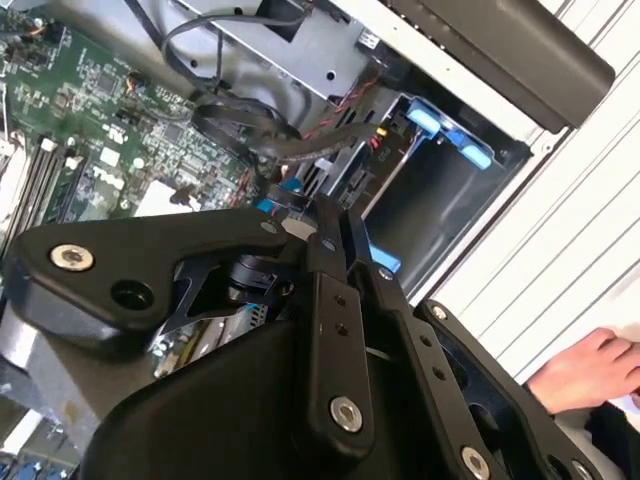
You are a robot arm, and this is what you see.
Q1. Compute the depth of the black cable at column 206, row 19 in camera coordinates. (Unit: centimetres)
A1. 22

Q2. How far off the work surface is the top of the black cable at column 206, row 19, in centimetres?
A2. 10

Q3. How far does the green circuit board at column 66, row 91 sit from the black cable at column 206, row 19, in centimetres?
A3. 16

